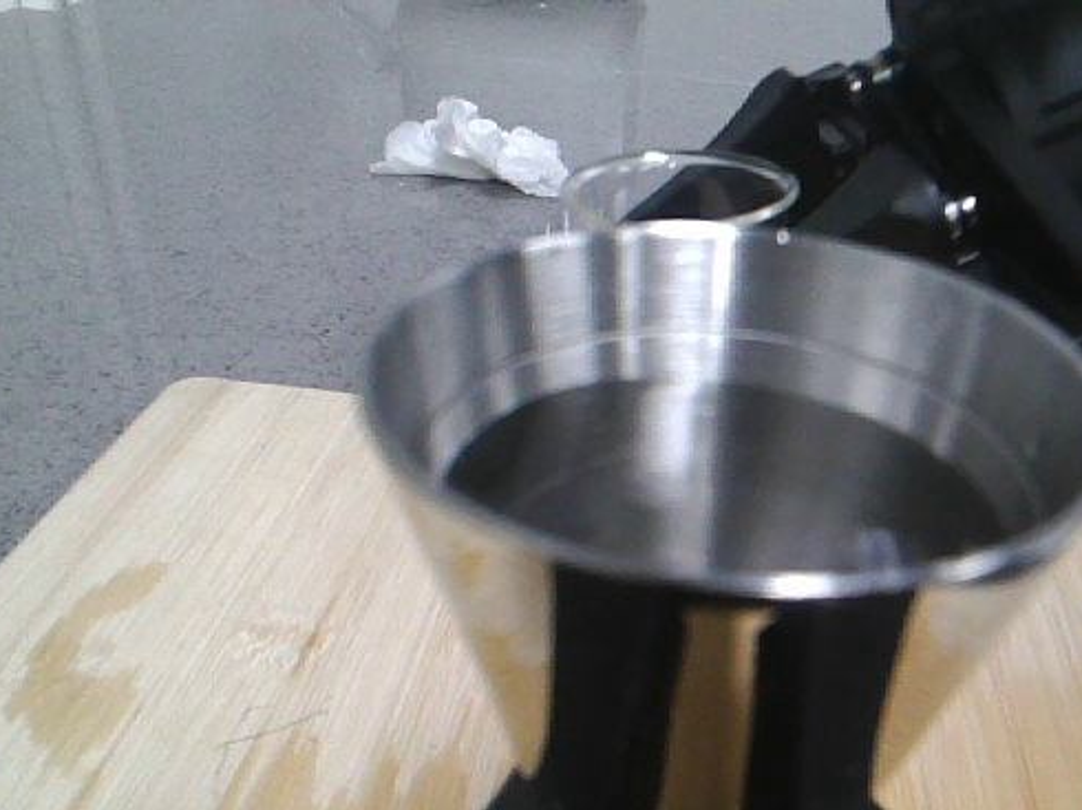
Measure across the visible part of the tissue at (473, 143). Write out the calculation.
True span ≈ 7.8 cm
Edges: (392, 132), (560, 155)
Span in the image = √((560 − 392)² + (155 − 132)²) = 170 px
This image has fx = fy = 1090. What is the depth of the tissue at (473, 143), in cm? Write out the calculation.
Distance = focal length × true span / span in the image = 1090 × 7.8 / 170 = 50.0 cm
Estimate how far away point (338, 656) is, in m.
0.222
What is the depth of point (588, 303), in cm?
8.6
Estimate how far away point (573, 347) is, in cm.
8.7
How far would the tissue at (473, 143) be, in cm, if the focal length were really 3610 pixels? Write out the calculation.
Distance = focal length × true span / span in the image = 3610 × 7.8 / 170 = 165.6 cm
